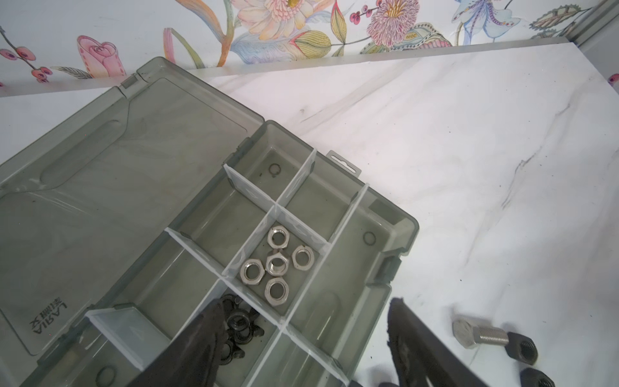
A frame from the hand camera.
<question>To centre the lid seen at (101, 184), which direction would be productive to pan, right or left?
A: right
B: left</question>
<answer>B</answer>
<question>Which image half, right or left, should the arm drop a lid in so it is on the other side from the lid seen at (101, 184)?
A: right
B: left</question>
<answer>A</answer>
